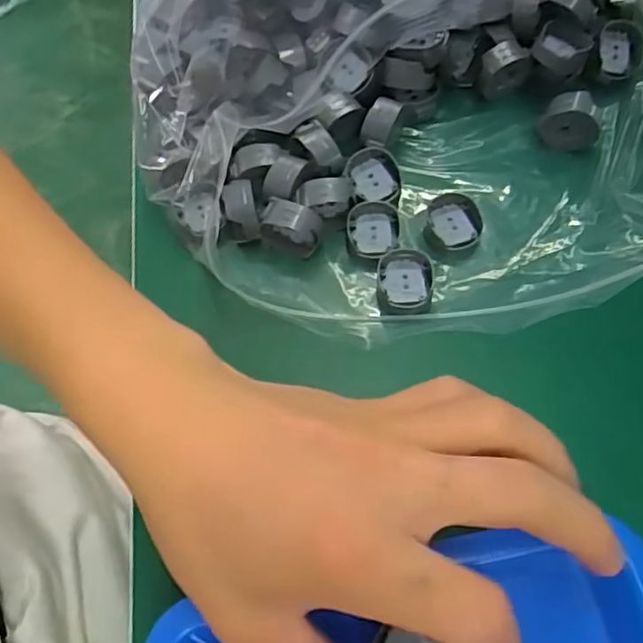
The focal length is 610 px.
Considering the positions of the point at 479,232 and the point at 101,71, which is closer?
the point at 479,232

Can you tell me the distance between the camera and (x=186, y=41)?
12.21 inches

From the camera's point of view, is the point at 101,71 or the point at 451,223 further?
the point at 101,71

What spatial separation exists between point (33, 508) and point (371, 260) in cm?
24.0

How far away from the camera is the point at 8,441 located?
36.8cm

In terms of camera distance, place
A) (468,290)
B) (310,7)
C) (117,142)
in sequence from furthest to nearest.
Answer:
(117,142) → (310,7) → (468,290)

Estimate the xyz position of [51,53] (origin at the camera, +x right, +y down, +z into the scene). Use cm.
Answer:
(-58.7, -58.3, 133.7)

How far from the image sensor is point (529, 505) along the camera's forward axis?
18.2cm

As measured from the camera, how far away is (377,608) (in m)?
0.170

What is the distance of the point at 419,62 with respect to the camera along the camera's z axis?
303 mm

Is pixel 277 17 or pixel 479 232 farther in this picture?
pixel 277 17

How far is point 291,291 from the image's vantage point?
295 millimetres

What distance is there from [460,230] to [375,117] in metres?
0.070

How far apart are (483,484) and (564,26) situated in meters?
0.240

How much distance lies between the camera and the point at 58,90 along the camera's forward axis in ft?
4.201

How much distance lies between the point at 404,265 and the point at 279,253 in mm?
61

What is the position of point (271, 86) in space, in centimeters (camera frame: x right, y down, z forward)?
(-2.5, -11.7, 30.6)

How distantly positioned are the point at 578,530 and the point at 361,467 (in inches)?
2.75

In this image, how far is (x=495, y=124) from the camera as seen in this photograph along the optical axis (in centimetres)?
32.1

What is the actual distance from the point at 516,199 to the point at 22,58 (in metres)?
1.391

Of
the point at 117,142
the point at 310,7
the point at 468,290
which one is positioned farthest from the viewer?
the point at 117,142

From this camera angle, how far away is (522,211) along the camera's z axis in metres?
0.300

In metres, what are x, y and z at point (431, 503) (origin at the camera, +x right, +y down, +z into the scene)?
(0.032, 0.053, 0.178)
